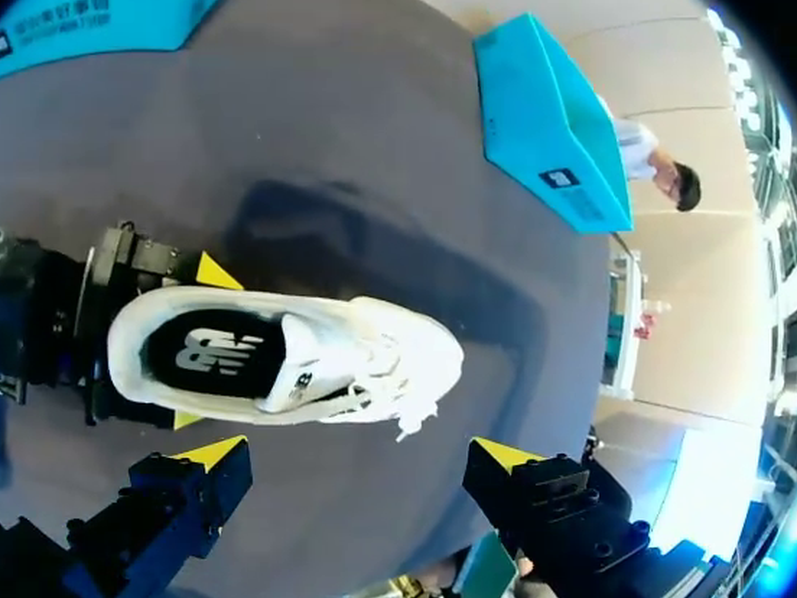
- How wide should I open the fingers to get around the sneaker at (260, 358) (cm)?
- approximately 7.1 centimeters
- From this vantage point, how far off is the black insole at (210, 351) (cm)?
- approximately 18.9 centimeters
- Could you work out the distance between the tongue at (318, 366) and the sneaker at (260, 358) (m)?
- approximately 0.072 meters
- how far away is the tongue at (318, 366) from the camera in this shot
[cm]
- approximately 15.9 centimeters
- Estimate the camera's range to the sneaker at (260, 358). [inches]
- approximately 8.3 inches
